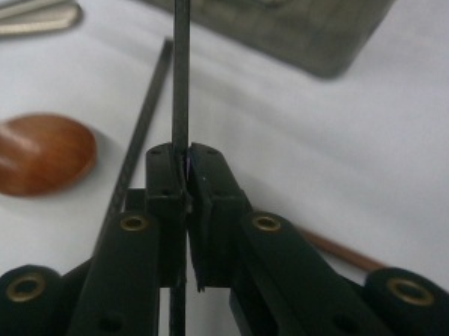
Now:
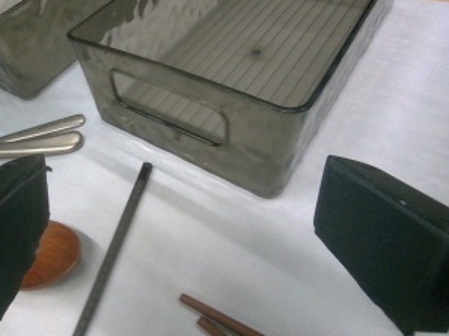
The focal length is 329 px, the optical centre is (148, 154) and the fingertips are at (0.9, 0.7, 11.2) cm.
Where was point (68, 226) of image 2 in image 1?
[76, 121]
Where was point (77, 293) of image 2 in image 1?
[95, 197]
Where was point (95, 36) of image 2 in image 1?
out of view
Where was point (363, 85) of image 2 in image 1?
out of view
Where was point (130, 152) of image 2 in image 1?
[146, 27]
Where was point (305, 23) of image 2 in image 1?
out of view
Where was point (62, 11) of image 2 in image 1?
out of view
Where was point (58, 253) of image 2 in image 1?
[66, 153]
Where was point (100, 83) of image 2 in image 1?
out of view
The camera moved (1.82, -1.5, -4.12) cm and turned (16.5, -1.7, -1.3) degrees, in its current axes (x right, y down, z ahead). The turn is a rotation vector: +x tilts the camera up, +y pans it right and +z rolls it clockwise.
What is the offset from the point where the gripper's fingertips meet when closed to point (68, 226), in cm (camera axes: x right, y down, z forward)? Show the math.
Same point in image 1: (76, 121)
Lens distortion: small
Without the rotation = (76, 121) rotated by (-16.5, 1.7, 1.3) degrees = (85, 215)
Disparity in x = 85 − 68 = 17 px
Pixels from centre = 85 − 148 = -63 px
Depth = (focal length × move right − pixels from centre × move ahead) ÷ disparity = (329 × 1.82 − (-63) × (-4.12)) ÷ 17 = (598.78 − 259.56) ÷ 17 = 339.22 ÷ 17 = 20.0 cm
Right of the camera = (x − centre x) × depth ÷ focal length = (68 − 148) × 20.0 ÷ 329 = -4.9 cm
Down from the camera = (y − centre y) × depth ÷ focal length = (226 − 154) × 20.0 ÷ 329 = 4.4 cm
From the fingertips = (right, down, depth) − fingertips = (-4.9, 4.4, 20.0) − (0.9, 0.7, 11.2) = (-5.8, 3.7, 8.8) cm
Would the fingertips close on that exact spot? no
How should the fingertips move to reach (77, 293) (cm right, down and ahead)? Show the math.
Same point in image 1: (95, 197)
Lens distortion: small
Without the rotation = (95, 197) rotated by (-16.5, 1.7, 1.3) degrees = (99, 298)
Disparity in x = 99 − 77 = 22 px
Pixels from centre = 99 − 148 = -49 px
Depth = (focal length × move right − pixels from centre × move ahead) ÷ disparity = (329 × 1.82 − (-49) × (-4.12)) ÷ 22 = (598.78 − 201.88) ÷ 22 = 396.9 ÷ 22 = 18.0 cm
Right of the camera = (x − centre x) × depth ÷ focal length = (77 − 148) × 18.0 ÷ 329 = -3.9 cm
Down from the camera = (y − centre y) × depth ÷ focal length = (293 − 154) × 18.0 ÷ 329 = 7.6 cm
From the fingertips = (right, down, depth) − fingertips = (-3.9, 7.6, 18.0) − (0.9, 0.7, 11.2) = (-4.8, 6.9, 6.8) cm
Would the fingertips close on that exact spot? no
